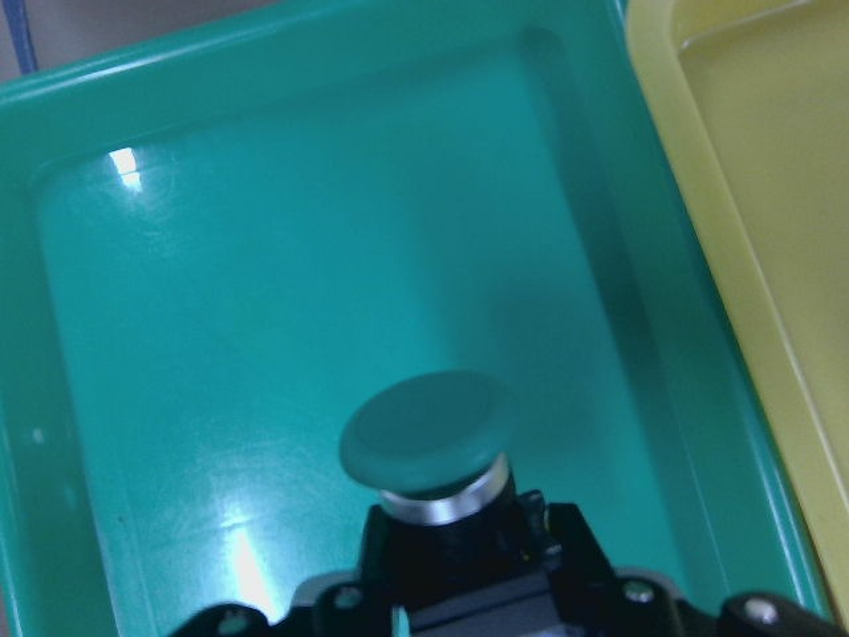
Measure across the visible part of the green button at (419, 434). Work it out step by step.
Actual span ≈ 4.1 cm
Endpoints: (343, 462), (515, 401)
Apparent span = √((515 - 343)² + (462 - 401)²) = 182 px
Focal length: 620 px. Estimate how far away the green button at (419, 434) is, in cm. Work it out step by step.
Depth = focal length × actual span / apparent span = 620 × 4.1 / 182 = 14.0 cm
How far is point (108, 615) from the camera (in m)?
0.217
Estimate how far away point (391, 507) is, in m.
0.133
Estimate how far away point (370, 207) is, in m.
0.229
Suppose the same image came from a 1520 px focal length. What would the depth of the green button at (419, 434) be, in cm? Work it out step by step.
Depth = focal length × actual span / apparent span = 1520 × 4.1 / 182 = 34.2 cm
